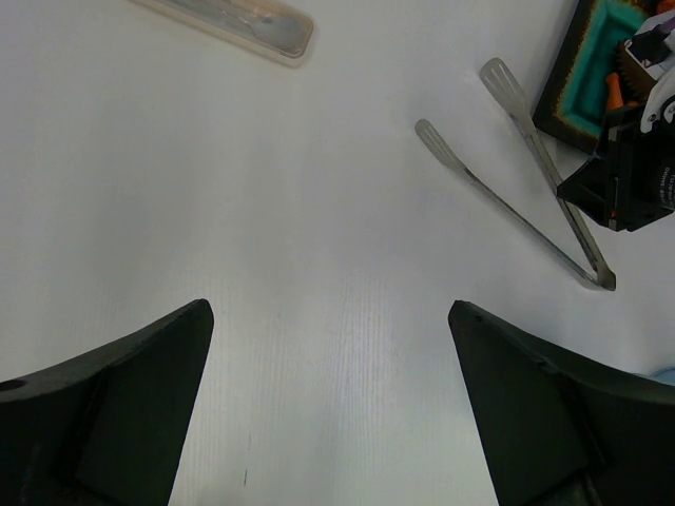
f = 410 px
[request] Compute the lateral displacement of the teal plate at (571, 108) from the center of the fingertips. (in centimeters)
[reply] 25.1 cm right
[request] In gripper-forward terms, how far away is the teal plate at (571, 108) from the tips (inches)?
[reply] 12.9 in
